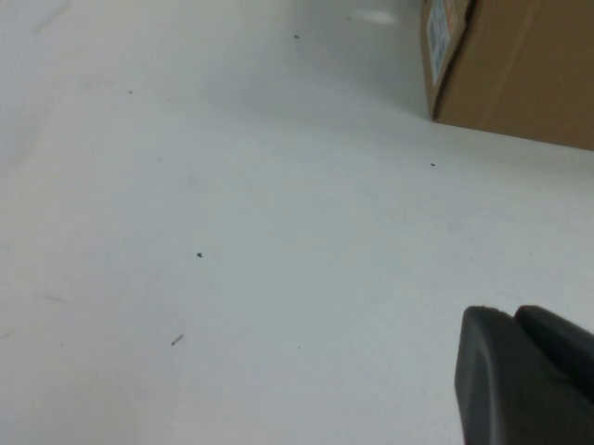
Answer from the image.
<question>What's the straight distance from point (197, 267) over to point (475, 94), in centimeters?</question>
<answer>~23.0 centimeters</answer>
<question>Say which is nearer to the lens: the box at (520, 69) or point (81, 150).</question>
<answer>point (81, 150)</answer>
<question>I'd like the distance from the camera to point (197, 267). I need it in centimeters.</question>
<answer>~26.8 centimeters</answer>
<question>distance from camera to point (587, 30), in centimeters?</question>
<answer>~34.0 centimeters</answer>
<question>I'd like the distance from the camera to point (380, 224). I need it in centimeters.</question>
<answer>~30.9 centimeters</answer>
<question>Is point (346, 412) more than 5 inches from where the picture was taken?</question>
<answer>yes</answer>
